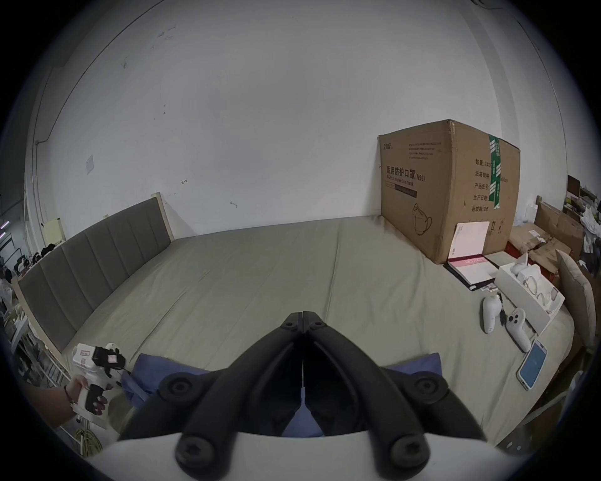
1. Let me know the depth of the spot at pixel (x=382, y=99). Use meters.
0.761 meters.
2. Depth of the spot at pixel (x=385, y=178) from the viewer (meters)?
0.916 meters.
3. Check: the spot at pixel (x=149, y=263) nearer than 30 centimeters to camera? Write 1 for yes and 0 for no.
0
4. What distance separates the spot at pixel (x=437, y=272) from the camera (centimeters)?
47.3 centimeters.
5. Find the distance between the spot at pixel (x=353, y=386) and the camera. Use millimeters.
47 millimeters.
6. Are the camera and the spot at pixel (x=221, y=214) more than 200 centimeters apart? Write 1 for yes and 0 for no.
0
